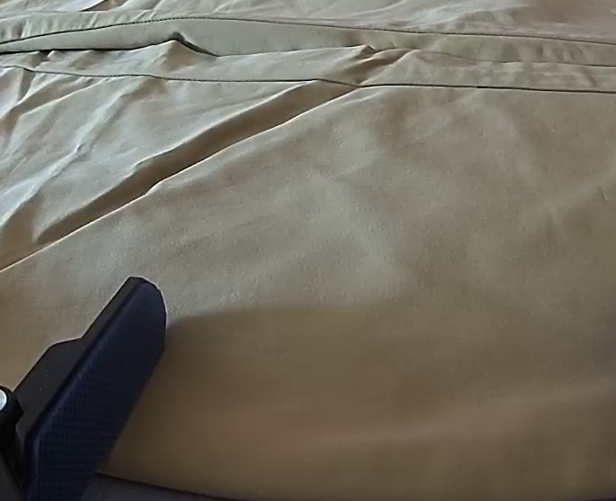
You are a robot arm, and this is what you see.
Prompt: Pick the farther one: point (x=173, y=367) or point (x=85, y=146).
Response: point (x=85, y=146)

Prompt: distance from camera to point (x=230, y=270)? No need to be exact.
Response: 133 millimetres

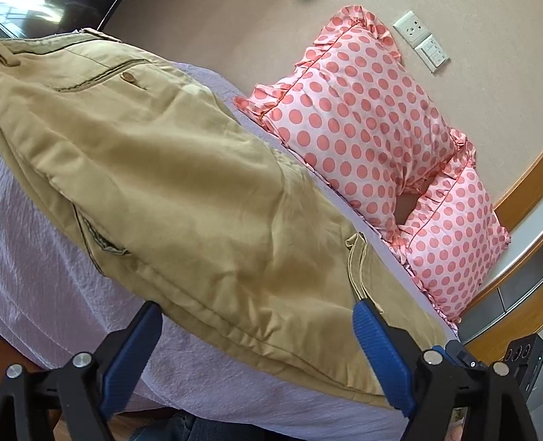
Prompt: distance from camera to point (x=230, y=25)? No need to be exact.
Response: 555 millimetres

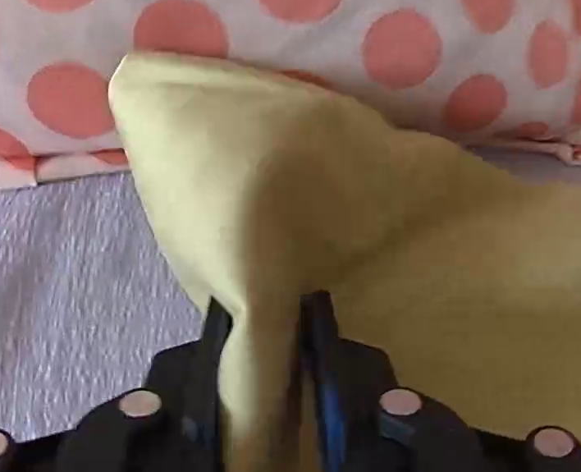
Prompt: distance from camera to point (x=258, y=315)? No need to be exact.
Response: 97 millimetres

